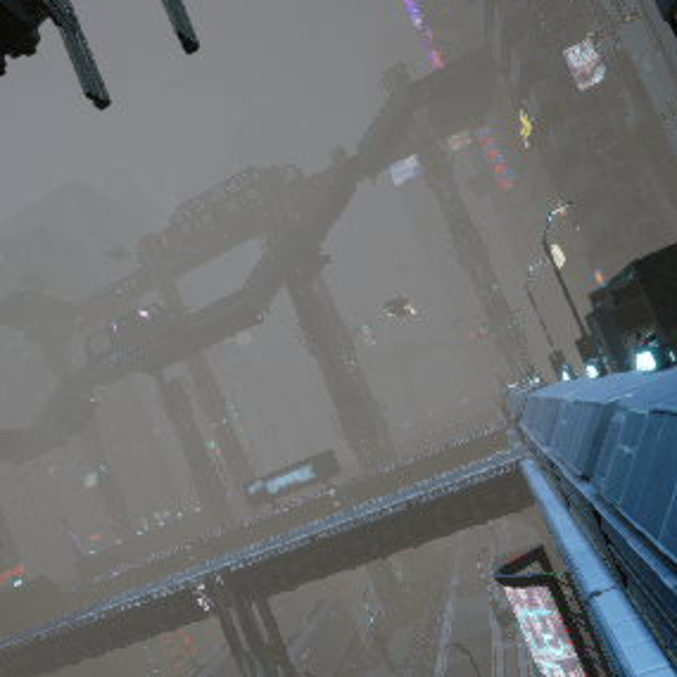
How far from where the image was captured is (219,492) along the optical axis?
7153 centimetres

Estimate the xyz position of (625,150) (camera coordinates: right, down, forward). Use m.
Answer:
(16.73, -10.76, 51.02)

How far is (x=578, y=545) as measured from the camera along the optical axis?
491 inches

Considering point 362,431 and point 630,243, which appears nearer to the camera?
point 630,243

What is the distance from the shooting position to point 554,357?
112 ft

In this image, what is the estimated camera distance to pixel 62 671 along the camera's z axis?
57241 mm

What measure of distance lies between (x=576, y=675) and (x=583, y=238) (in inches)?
1198

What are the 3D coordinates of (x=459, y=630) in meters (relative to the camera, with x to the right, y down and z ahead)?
(8.17, 20.44, 52.23)

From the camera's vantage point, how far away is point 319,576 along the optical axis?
29531 mm

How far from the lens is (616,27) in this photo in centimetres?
4048

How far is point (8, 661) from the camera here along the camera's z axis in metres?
31.6

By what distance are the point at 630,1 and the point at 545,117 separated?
14503 millimetres

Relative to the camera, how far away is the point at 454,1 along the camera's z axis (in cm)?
8349

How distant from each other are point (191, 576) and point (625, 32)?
34.3m

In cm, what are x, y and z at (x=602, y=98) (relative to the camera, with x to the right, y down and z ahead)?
(1536, -1398, 5150)

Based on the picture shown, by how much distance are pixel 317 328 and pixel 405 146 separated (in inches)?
1035

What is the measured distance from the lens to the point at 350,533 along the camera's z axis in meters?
29.0

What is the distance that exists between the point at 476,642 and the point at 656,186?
29392mm

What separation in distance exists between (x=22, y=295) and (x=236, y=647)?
5755 centimetres
